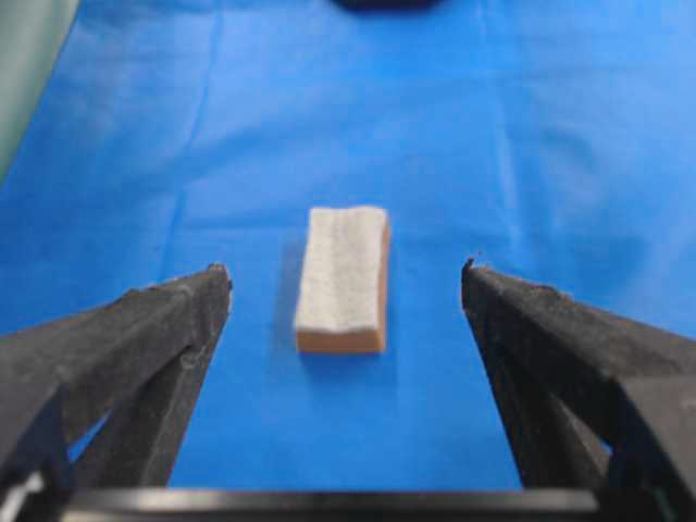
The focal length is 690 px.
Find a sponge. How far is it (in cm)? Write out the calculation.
Location: (342, 278)
Opposite edges: (300, 278), (386, 281)
Apparent size = sqrt((386 - 300)^2 + (281 - 278)^2) = 86 px
Physical size: about 5.7 cm
Distance from the camera = focal length * physical size / apparent size = 690 * 5.7 / 86 = 45.7 cm
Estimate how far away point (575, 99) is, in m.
0.585
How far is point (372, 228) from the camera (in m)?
0.477
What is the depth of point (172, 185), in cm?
56.8
